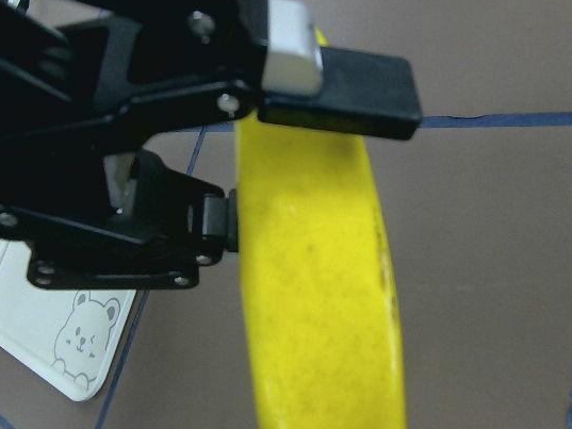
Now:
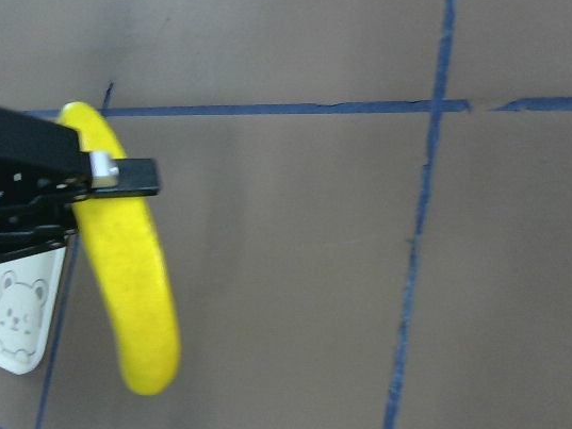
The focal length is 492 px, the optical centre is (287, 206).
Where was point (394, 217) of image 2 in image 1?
[561, 257]
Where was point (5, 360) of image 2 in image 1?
[65, 383]
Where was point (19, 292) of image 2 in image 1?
[91, 310]
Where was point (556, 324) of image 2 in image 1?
out of view
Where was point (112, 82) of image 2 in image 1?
hidden
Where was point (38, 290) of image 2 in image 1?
[110, 309]
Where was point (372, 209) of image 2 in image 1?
[527, 244]
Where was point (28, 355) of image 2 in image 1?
[88, 380]
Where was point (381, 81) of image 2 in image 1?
[545, 88]
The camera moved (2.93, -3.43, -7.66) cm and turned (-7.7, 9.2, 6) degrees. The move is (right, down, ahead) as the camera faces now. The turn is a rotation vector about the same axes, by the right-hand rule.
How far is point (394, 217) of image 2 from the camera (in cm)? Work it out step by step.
Same point in image 1: (561, 257)
Lens distortion: small
Corrected for the turn = (561, 257) rotated by (7.7, -9.2, -6) degrees = (465, 167)
Shift in x = 465 − 394 = 71 px
Pixels from centre = 465 − 287 = 178 px
Depth = (focal length × move right − pixels from centre × move ahead) / shift = (492 × 2.93 − 178 × (-7.66)) / 71 = (1441.56 − (-1363.48)) / 71 = 2805.04 / 71 = 39.5 cm
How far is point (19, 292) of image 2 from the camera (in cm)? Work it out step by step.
Same point in image 1: (91, 310)
Lens distortion: small
Corrected for the turn = (91, 310) rotated by (7.7, -9.2, -6) degrees = (8, 273)
Shift in y = 273 − 292 = -19 px
Pixels from centre = 273 − 206 = 67 px
Depth = (focal length × move down − pixels from centre × move ahead) / shift = (492 × (-3.43) − 67 × (-7.66)) / (-19) = (-1687.56 − (-513.22)) / (-19) = -1174.34 / (-19) = 61.8 cm
